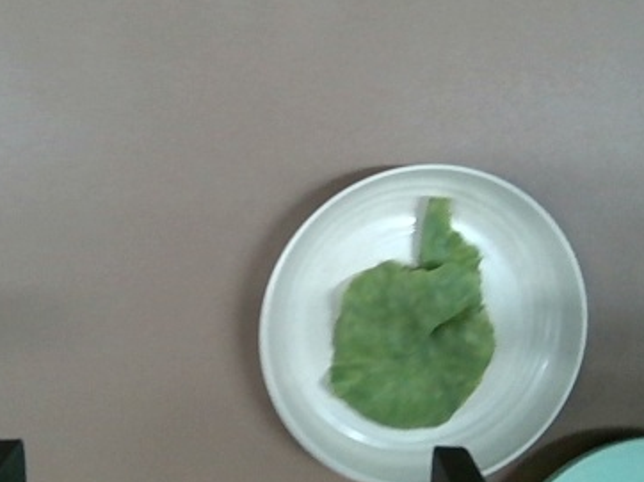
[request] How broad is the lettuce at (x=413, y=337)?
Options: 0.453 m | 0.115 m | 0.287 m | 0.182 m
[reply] 0.115 m
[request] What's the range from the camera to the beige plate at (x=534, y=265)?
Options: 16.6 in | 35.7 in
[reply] 16.6 in
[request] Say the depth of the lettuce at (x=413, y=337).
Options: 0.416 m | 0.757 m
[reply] 0.416 m
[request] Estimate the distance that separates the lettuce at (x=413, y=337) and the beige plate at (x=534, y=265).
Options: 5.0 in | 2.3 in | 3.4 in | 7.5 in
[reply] 3.4 in
